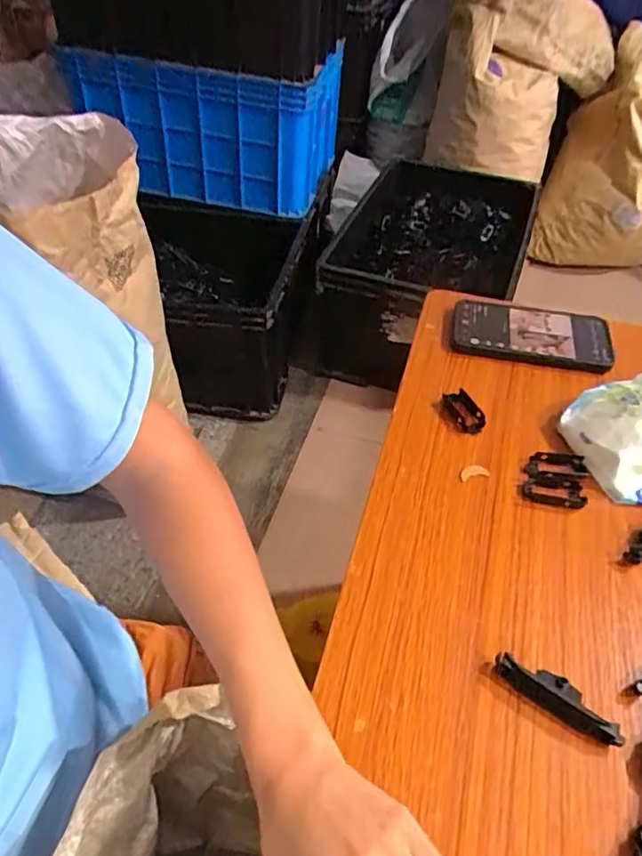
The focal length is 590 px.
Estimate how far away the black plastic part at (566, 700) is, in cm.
37.2
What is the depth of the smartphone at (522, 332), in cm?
61.7
